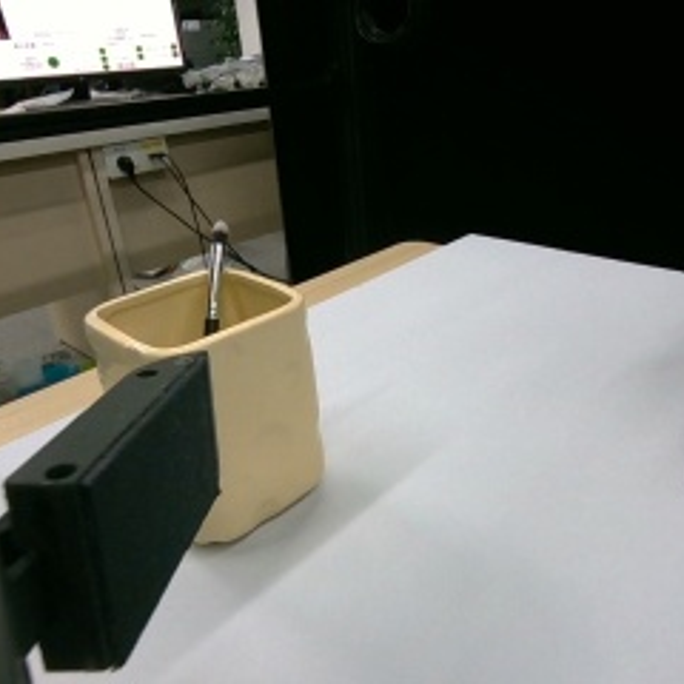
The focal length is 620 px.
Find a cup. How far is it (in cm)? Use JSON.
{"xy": [232, 411], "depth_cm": 26.4}
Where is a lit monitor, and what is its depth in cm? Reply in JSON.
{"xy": [66, 38], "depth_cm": 164.4}
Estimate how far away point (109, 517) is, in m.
0.067
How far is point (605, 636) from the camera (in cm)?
24.5
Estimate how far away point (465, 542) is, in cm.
29.5
